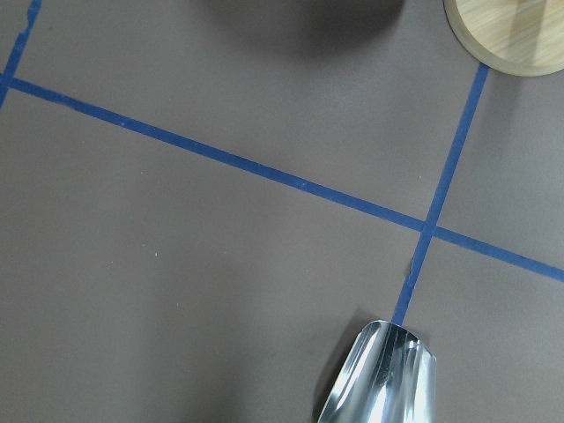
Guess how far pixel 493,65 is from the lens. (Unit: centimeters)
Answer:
36.4
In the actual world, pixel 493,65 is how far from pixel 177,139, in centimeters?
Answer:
29.0
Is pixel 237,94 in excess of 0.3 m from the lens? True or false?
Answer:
true
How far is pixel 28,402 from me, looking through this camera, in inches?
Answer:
13.7
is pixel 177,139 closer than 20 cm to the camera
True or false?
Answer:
false
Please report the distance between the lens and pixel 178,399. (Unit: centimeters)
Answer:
35.1
